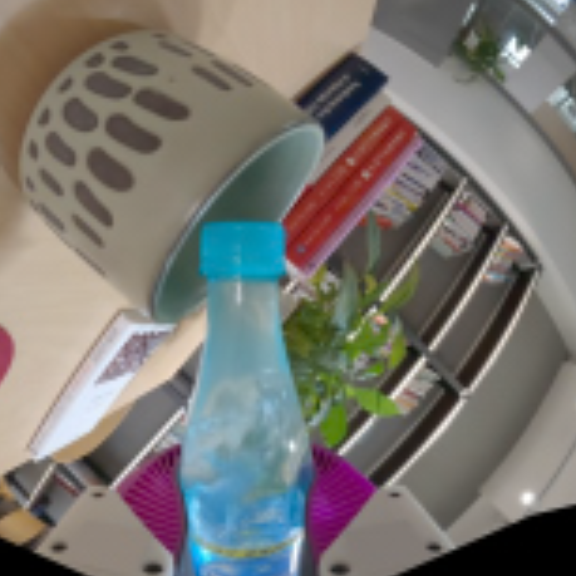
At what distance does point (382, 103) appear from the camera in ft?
0.994

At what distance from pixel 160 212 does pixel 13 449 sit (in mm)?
370

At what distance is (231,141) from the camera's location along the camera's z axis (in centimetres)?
7.2

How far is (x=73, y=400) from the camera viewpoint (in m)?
0.280

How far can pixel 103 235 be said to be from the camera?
0.080 metres

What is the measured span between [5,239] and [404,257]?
2132 mm

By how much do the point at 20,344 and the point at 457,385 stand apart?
2.030 m

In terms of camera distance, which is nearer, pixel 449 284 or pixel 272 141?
pixel 272 141

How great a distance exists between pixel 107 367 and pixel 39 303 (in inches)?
6.40

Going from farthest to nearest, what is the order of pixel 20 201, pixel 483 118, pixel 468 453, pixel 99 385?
pixel 468 453
pixel 483 118
pixel 99 385
pixel 20 201

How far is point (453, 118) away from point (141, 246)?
2.296 m

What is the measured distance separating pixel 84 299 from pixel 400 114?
0.356 m

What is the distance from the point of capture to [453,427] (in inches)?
78.38

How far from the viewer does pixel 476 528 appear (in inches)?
70.13

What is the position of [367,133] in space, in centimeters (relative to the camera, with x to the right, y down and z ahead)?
(8.4, -15.6, 30.2)

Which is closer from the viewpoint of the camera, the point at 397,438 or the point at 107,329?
the point at 107,329

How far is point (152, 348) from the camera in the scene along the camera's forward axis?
0.409 m

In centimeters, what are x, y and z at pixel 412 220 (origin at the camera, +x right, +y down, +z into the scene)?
(83.7, -45.6, 205.9)

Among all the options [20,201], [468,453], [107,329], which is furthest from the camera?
[468,453]

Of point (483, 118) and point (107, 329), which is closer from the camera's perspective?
point (107, 329)

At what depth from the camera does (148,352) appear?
40.7 cm

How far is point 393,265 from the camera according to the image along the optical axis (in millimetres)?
2033

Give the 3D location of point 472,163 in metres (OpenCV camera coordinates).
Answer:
(1.189, -0.791, 1.718)
